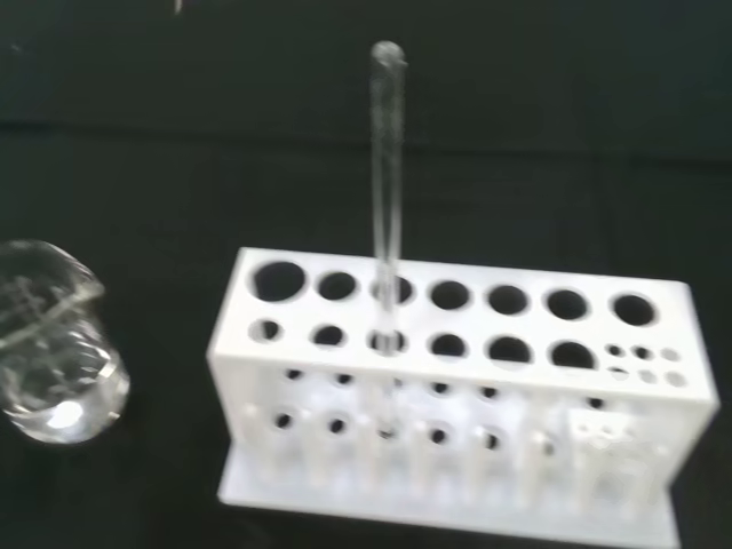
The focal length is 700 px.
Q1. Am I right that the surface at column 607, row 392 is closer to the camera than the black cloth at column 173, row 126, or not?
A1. Yes.

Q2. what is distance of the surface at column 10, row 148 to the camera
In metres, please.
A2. About 0.569 m.

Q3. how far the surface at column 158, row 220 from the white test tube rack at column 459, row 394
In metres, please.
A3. About 0.256 m.

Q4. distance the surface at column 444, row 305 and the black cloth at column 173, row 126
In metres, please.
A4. About 0.323 m.

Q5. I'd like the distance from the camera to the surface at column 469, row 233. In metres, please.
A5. About 0.499 m.

